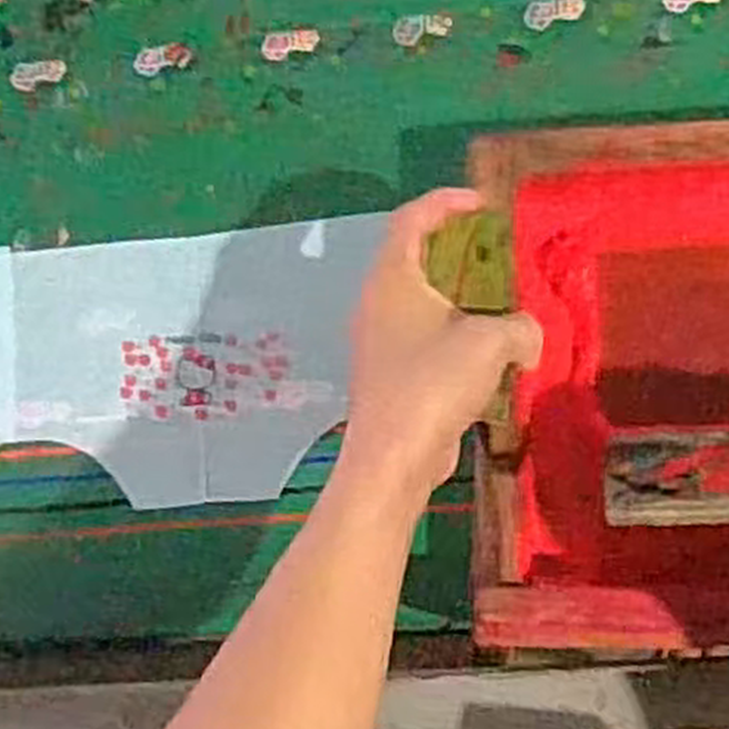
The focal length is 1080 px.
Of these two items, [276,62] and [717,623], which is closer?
[717,623]

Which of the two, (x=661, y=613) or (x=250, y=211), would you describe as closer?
(x=661, y=613)

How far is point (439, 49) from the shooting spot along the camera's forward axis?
624 mm

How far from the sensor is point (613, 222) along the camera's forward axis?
0.56 metres

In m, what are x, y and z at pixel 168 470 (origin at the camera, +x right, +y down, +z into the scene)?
(-0.109, 0.061, 0.619)

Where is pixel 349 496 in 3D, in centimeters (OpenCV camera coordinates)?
(-0.6, 5.6, 45.1)

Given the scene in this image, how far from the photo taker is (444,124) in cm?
61.9

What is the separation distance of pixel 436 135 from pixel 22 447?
0.30m

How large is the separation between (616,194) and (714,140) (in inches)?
2.17

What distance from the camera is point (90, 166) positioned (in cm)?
65.8

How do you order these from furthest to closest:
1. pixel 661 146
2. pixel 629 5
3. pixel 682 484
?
pixel 629 5 → pixel 661 146 → pixel 682 484

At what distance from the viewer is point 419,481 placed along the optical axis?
0.47 meters

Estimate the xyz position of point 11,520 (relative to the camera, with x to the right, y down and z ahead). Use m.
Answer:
(-0.202, 0.091, 0.636)

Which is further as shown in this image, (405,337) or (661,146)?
(661,146)

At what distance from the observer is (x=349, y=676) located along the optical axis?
0.43 meters

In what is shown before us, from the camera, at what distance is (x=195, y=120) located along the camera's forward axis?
65.3 centimetres

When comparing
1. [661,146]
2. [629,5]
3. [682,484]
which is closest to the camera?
[682,484]

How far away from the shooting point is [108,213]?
2.144ft

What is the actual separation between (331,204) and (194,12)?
0.14 m

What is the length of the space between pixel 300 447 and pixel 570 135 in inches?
8.71

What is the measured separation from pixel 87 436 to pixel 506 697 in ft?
0.91

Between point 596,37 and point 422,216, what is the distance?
168mm

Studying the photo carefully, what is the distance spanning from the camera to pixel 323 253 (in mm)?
619
